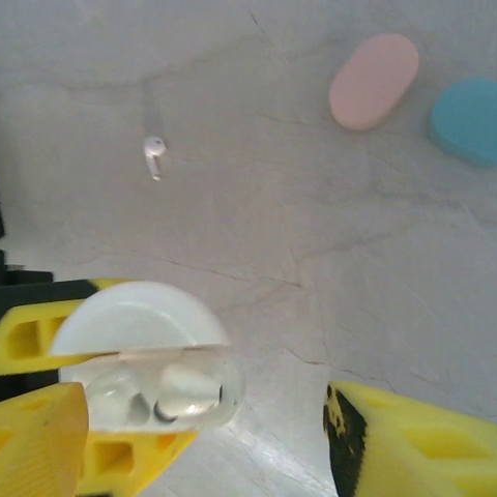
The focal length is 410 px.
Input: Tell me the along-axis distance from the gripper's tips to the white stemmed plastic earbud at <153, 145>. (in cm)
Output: 26 centimeters
